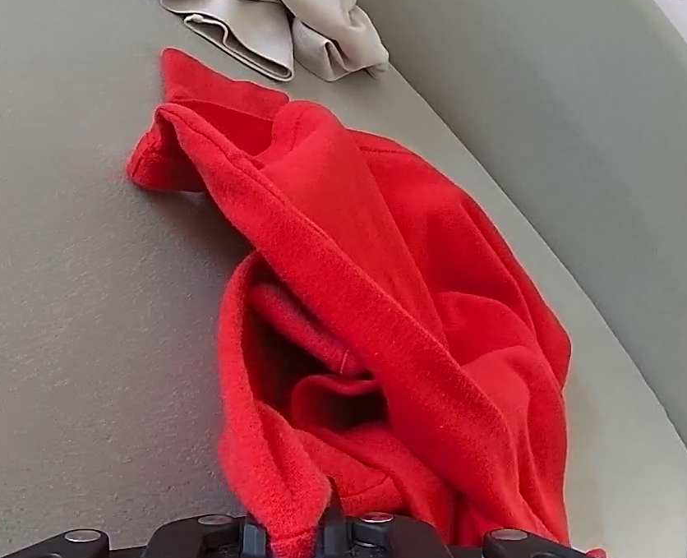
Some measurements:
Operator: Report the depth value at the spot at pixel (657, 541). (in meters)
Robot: The depth is 0.430 meters.
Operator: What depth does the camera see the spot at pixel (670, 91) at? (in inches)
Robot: Estimated at 21.1 inches.
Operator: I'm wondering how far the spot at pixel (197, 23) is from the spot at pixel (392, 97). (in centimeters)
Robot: They're about 18.5 centimeters apart.
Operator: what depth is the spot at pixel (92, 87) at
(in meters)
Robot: Maybe 0.254 meters.
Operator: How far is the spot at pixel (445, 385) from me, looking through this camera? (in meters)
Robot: 0.167 meters from the camera.
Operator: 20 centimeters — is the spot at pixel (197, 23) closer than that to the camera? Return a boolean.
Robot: False
